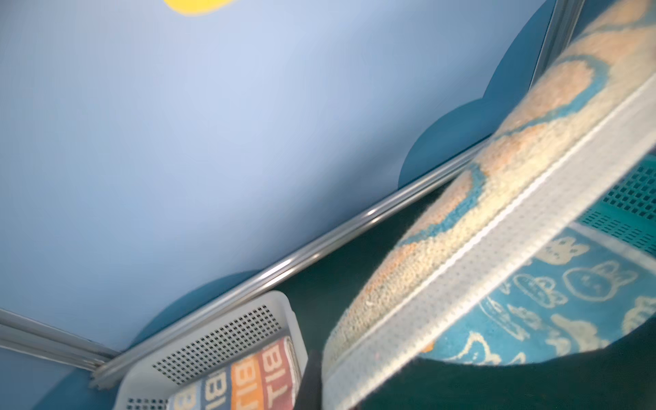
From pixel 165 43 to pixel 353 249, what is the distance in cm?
47.9

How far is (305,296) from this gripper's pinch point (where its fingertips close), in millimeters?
451

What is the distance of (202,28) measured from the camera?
0.919 ft

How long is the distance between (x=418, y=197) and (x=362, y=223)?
15.8 centimetres

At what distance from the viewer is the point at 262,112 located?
14.32 inches

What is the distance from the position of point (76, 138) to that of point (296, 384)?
0.455 m

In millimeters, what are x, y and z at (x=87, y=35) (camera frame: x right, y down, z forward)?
(-258, -181, 250)

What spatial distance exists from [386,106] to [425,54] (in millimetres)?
100

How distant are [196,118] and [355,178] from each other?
1.064 ft

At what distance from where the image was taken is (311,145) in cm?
43.1

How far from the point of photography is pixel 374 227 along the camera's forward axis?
58.6 centimetres

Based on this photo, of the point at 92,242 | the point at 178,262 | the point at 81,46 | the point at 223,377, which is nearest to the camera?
the point at 81,46

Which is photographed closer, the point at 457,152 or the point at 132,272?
the point at 132,272

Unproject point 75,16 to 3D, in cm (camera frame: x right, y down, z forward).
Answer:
(-26.0, -19.1, 23.9)

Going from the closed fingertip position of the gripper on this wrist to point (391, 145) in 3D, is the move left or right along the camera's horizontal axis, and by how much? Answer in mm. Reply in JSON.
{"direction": "right", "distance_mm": 149}

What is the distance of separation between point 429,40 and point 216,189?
1.466 feet

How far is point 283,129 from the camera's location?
0.393 m

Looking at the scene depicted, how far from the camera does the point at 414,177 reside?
1.944 ft

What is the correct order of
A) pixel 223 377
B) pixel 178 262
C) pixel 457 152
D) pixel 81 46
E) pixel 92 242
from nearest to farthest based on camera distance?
pixel 81 46
pixel 92 242
pixel 223 377
pixel 178 262
pixel 457 152

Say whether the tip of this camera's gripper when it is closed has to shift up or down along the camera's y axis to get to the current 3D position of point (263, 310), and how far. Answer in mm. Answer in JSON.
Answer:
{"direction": "down", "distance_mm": 137}

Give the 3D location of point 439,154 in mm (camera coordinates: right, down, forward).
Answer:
(290, -135, 581)

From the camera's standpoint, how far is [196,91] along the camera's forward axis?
12.40 inches

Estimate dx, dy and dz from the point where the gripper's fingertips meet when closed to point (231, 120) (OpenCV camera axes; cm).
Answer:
(-14.3, -18.2, 25.8)

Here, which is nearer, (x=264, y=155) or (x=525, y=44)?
(x=264, y=155)

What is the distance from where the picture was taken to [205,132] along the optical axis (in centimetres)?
34.9

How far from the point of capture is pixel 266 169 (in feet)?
1.391
